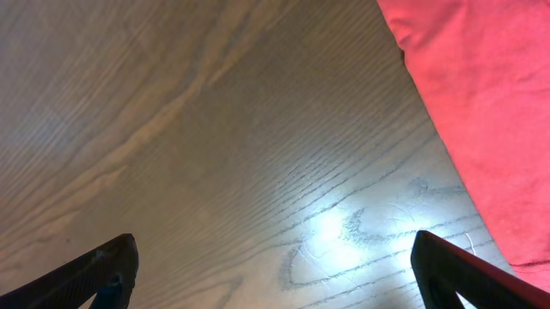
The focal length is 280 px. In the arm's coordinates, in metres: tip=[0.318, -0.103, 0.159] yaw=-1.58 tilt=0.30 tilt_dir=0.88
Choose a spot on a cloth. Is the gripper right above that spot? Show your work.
Cloth: pixel (474, 43)
Spot straight below the gripper: (316, 148)
Error right in the picture ≈ 0.112 m
Error up in the picture ≈ 0.087 m
Picture right, in the arm's axes = (cos(yaw), sin(yaw)) = (cos(-1.58), sin(-1.58)) = (-0.009, -1.000)
Picture up, in the arm's axes = (-sin(yaw), cos(yaw)) = (1.000, -0.009)
Move = error right * picture right + error up * picture up = 0.112 * (-0.009, -1.000) + 0.087 * (1.000, -0.009) = (0.086, -0.113) m
Target = tip + move = (0.318, -0.103) + (0.086, -0.113) = (0.404, -0.216) m
Length of the move = sqrt(0.086^2 + (-0.113)^2) = 0.142 m
Lined up (within 0.02 m)? 0.142 >= 0.02, so no
